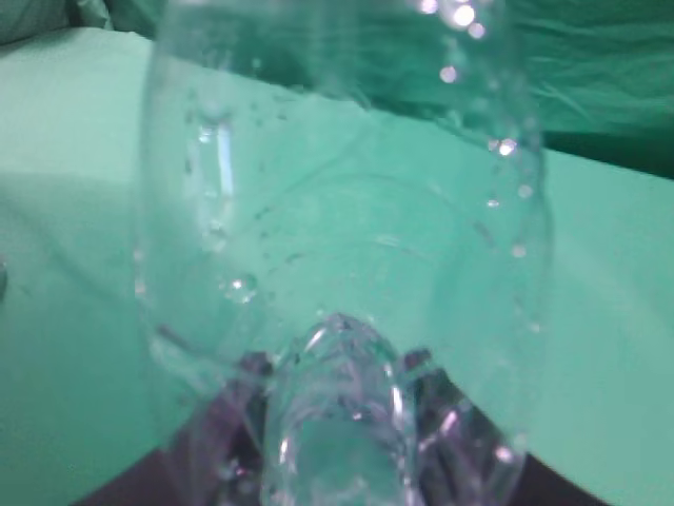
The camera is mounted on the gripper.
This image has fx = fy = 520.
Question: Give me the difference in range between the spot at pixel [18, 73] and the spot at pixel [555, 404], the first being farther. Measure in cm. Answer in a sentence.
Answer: My estimate is 40.6 cm.

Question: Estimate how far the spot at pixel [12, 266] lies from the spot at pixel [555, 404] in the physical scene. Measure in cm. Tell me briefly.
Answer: Estimated: 34.6 cm.

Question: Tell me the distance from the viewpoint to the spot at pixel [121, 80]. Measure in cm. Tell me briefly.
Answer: 60.9 cm or so.

